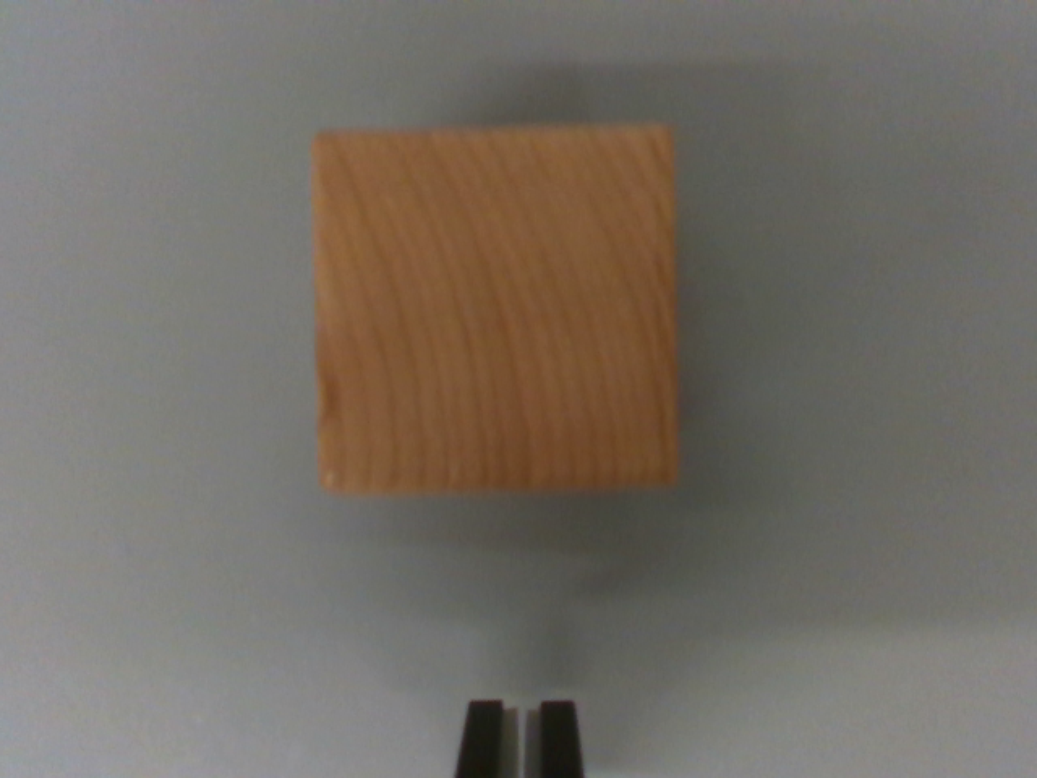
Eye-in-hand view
Width-wise, the wooden cube comes in at 4 cm.
The wooden cube lies at roughly 12 cm from the camera.
